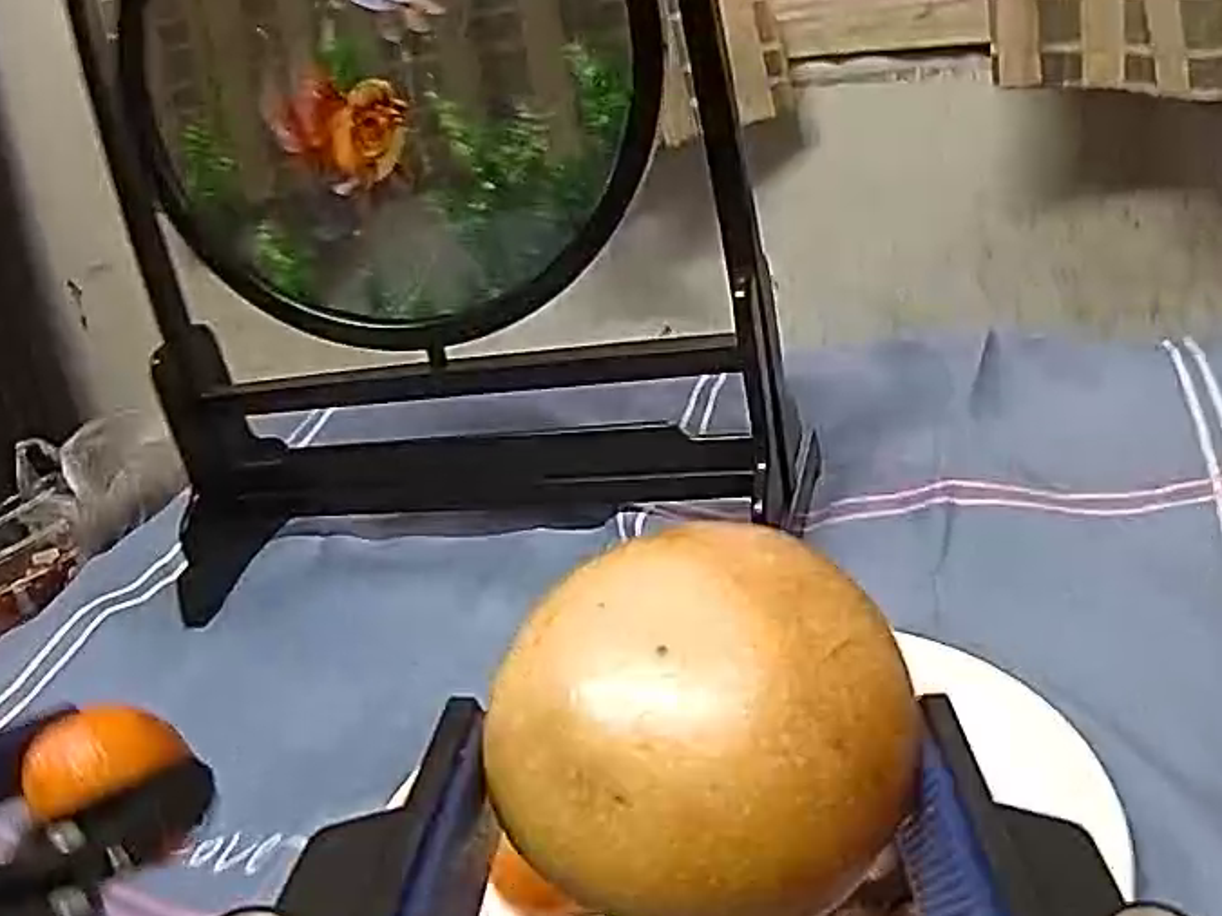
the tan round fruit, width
45 millimeters or so.
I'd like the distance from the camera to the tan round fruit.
Maybe 104 millimeters.
